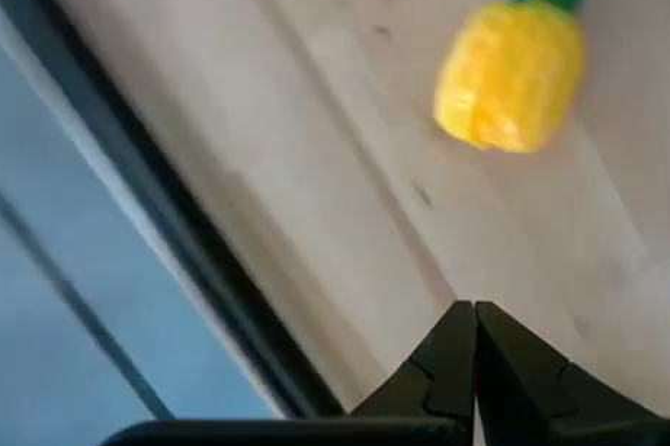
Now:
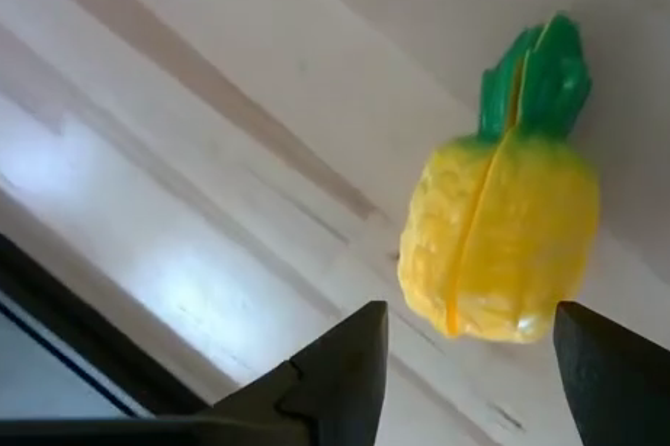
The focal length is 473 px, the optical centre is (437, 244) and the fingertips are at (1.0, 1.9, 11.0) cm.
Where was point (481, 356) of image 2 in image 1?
[421, 141]
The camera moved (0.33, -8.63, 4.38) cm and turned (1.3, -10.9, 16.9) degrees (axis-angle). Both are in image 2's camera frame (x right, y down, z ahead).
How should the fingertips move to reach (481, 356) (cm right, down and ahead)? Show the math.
Same point in image 1: (421, 141)
Lens distortion: small
Corrected for the turn = (421, 141) rotated by (-1.3, 10.9, -16.9) degrees = (482, 147)
Parallax in y = 147 - 356 = -209 px
Pixels from centre = 147 - 244 = -97 px
Depth = (focal length × move down - pixels from centre × move ahead) / parallax = (473 × (-8.63) - (-97) × 4.38) / (-209) = (-4081.99 - (-424.86)) / (-209) = -3657.13 / (-209) = 17.5 cm
Right of the camera = (x - centre x) × depth / focal length = (481 - 437) × 17.5 / 473 = 1.6 cm
Down from the camera = (y - centre y) × depth / focal length = (356 - 244) × 17.5 / 473 = 4.1 cm
From the fingertips = (right, down, depth) - fingertips = (1.6, 4.1, 17.5) - (1.0, 1.9, 11.0) = (0.6, 2.2, 6.5) cm
Would closing now pinch that exact spot? no
